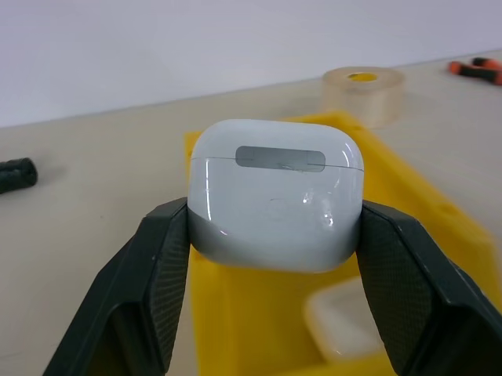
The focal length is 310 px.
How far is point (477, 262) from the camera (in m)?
0.122
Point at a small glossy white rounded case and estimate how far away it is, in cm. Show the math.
Position in the image: (275, 192)
Edge pixels: (189, 187), (362, 203)
Apparent size = √((362 - 189)² + (203 - 187)²) = 174 px
Actual size ≈ 5.1 cm
Depth = focal length × actual size / apparent size = 310 × 5.1 / 174 = 9.1 cm
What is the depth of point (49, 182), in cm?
33.1
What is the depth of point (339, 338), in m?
0.146
